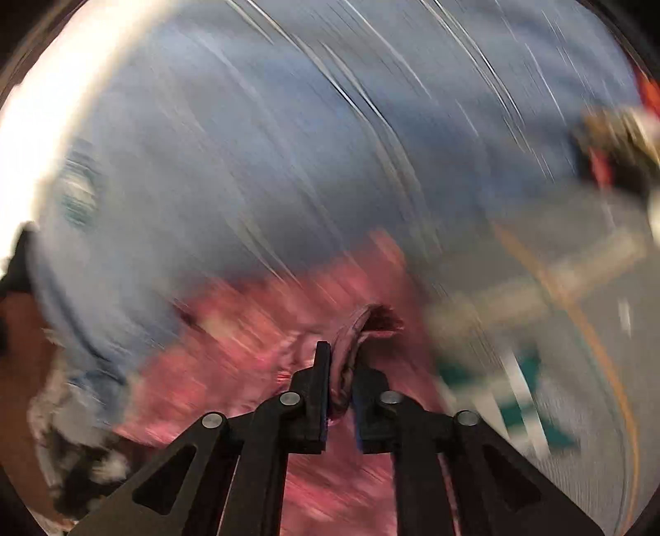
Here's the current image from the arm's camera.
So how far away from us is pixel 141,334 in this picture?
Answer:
roughly 35 cm
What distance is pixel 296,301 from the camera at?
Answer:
roughly 22 cm
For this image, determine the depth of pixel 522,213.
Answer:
roughly 17 cm
